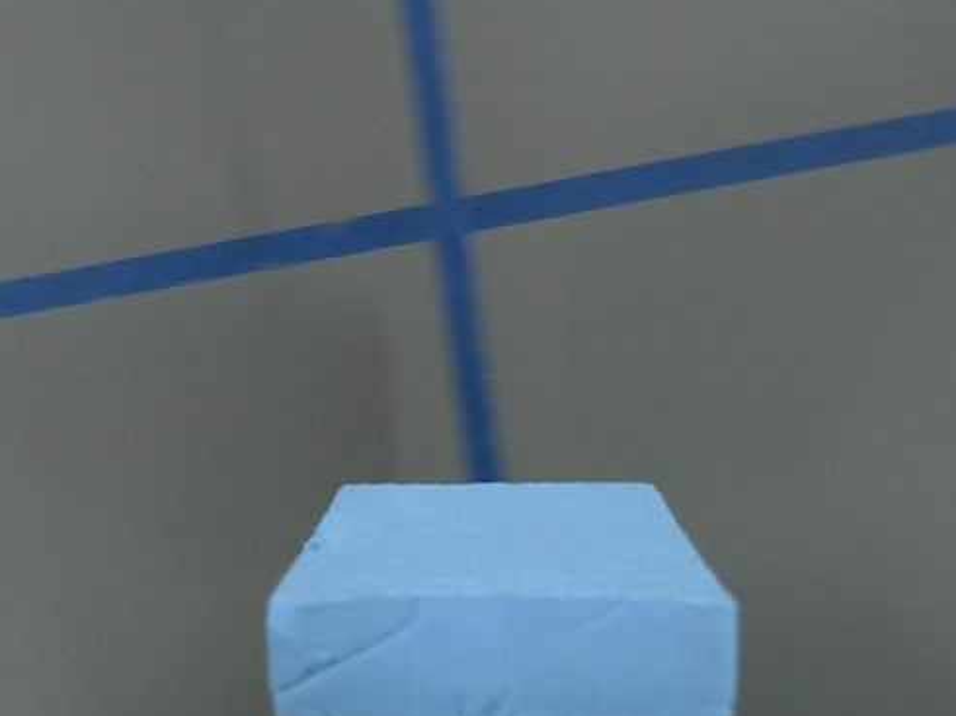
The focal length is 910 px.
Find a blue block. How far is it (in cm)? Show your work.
Position in the image: (445, 613)
Edge pixels: (270, 612), (736, 612)
Size in the image = 736 - 270 = 466 px
Real size ≈ 6.0 cm
Depth = focal length · real size / size in the image = 910 · 6.0 / 466 = 11.7 cm
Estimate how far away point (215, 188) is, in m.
0.25
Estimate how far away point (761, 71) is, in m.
0.26
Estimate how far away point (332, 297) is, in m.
0.25
